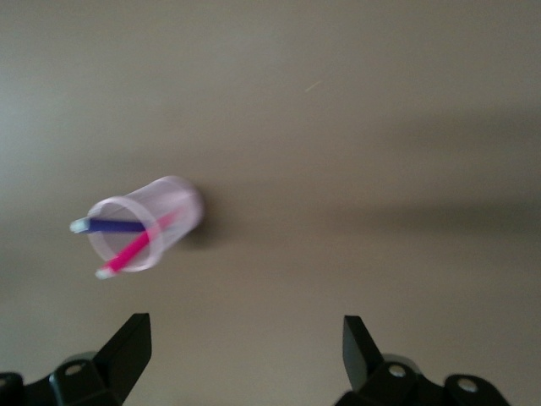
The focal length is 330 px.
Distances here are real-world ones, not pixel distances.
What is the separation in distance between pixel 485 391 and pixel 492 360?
14.87 inches

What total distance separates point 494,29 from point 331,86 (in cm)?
14.8

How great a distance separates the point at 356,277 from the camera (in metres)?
0.402

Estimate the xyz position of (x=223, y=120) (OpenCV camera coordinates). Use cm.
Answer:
(-5.8, -9.9, 38.6)

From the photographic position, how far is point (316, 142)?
0.364 meters

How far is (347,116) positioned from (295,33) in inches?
3.95

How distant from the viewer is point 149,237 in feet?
1.210

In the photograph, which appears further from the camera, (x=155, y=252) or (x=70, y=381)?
(x=155, y=252)

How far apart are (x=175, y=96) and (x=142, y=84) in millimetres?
47

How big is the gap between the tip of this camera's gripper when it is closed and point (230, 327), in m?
0.347

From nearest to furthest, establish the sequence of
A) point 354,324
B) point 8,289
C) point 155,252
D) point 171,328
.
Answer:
1. point 354,324
2. point 155,252
3. point 171,328
4. point 8,289

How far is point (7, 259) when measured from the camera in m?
0.579

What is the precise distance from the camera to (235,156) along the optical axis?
0.397 metres

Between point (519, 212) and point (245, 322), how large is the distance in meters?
0.362

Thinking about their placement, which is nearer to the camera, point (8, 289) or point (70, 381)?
point (70, 381)

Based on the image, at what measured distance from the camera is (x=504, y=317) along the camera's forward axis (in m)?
0.366

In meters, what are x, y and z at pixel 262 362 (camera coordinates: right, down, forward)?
(-0.015, 0.237, 0.488)

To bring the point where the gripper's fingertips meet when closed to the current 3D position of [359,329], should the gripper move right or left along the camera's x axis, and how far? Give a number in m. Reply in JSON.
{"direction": "right", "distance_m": 0.046}

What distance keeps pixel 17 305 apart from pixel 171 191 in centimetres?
46.9

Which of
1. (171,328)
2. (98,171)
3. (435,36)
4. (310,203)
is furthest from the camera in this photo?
(171,328)

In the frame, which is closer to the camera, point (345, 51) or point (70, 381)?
point (70, 381)

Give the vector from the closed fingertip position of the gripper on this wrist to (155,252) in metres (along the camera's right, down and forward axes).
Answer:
(-0.118, -0.007, 0.195)

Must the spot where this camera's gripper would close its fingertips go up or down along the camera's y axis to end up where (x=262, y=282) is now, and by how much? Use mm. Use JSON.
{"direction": "down", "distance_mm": 45}

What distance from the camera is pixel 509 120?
0.306 metres

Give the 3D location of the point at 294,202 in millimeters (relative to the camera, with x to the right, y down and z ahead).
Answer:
(26, -2, 394)

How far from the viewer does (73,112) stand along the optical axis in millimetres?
443

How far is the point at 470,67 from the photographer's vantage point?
0.301 metres
